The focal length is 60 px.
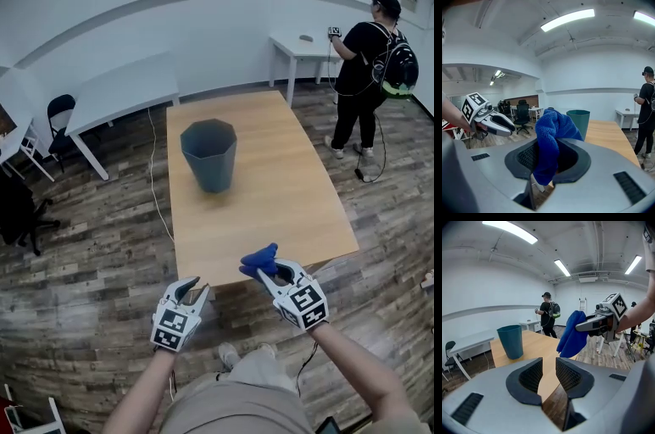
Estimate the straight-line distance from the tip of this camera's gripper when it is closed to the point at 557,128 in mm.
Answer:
29

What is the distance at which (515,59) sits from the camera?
170.6 centimetres

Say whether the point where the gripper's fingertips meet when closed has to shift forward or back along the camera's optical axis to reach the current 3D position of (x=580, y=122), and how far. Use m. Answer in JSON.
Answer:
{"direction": "forward", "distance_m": 0.369}

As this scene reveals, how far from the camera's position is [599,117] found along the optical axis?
195.0cm

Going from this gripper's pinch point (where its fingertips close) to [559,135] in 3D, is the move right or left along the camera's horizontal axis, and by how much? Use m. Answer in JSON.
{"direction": "right", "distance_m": 0.025}

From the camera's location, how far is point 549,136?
7.6cm

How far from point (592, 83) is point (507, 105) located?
519.5cm

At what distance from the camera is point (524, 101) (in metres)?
2.54

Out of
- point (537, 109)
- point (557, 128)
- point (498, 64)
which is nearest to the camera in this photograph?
point (557, 128)

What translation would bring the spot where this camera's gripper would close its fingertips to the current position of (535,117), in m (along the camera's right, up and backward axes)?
(-0.727, -0.612, -3.477)

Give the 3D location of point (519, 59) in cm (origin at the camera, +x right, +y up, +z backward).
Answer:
(-104.1, 165.8, -181.3)

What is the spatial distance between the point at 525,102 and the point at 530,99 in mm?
1134

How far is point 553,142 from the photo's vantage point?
7.6cm

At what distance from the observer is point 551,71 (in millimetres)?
2644

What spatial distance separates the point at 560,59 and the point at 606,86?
2093 mm

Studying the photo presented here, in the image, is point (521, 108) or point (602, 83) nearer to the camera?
point (602, 83)

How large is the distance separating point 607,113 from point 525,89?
13.910 feet

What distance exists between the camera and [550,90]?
284.8cm

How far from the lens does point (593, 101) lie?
6.646 feet

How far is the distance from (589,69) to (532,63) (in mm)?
2279

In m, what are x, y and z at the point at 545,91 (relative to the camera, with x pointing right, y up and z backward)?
(-0.151, 0.713, -2.992)

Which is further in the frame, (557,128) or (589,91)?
(589,91)

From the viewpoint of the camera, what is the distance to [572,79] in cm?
223.8

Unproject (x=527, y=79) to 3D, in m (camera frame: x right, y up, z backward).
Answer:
(-1.282, 1.611, -3.580)

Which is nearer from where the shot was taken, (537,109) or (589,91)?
(589,91)

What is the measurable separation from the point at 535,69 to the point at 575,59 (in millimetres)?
1715

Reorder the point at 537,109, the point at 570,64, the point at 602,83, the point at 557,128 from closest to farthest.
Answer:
the point at 557,128, the point at 602,83, the point at 570,64, the point at 537,109
